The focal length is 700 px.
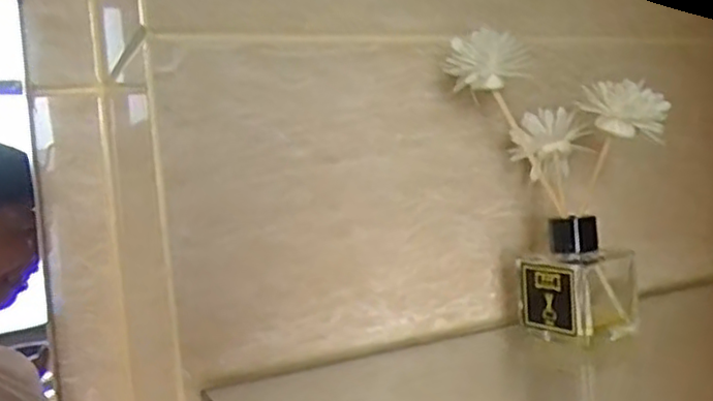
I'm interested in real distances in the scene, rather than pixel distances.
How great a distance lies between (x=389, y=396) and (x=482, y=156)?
0.469ft

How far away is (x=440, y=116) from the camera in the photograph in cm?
38.7

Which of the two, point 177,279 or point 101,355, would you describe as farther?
point 101,355

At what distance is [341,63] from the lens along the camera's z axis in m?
0.370

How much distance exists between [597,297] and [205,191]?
0.198 metres

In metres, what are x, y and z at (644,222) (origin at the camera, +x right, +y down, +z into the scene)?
(0.188, 0.015, 0.460)

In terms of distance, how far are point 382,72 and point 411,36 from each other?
2.7 cm

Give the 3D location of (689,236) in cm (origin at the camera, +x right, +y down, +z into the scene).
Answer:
(22.2, 2.4, 46.9)

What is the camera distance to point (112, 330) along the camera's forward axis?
1.611 ft

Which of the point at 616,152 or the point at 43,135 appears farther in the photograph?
the point at 43,135

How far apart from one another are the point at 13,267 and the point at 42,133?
493 mm

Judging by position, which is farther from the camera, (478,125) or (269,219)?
(478,125)

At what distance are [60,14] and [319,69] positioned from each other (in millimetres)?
237

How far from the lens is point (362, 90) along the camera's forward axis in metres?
0.374

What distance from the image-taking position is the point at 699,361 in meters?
0.469

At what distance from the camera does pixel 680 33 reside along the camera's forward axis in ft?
1.532

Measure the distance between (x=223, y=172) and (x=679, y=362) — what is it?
12.85 inches

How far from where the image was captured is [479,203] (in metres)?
0.402

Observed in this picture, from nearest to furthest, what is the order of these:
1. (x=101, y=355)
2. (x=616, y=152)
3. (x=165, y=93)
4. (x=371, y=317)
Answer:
(x=165, y=93)
(x=371, y=317)
(x=616, y=152)
(x=101, y=355)

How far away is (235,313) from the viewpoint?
1.135ft

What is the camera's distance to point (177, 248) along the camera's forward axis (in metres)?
0.333

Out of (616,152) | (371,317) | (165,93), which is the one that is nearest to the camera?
(165,93)

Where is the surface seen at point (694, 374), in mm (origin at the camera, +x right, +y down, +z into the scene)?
(226, 116, 469)
